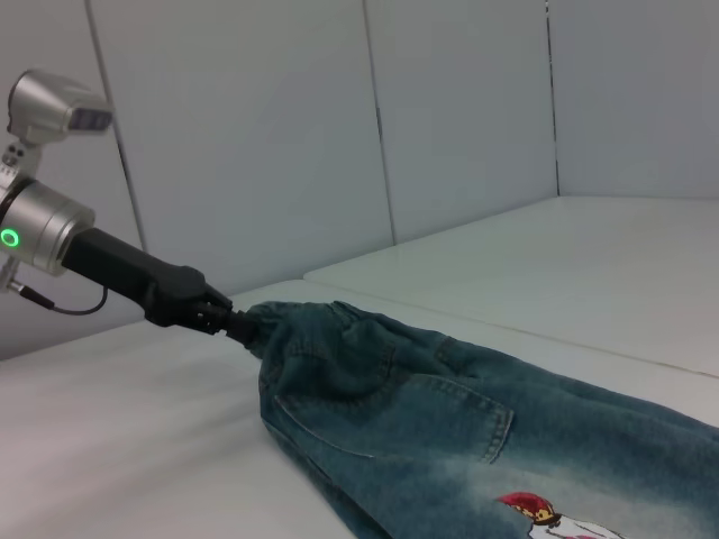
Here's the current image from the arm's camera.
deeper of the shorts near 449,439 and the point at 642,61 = point at 642,61
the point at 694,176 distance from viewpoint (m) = 1.064
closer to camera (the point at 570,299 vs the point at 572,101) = point at 570,299
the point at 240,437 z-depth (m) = 0.509
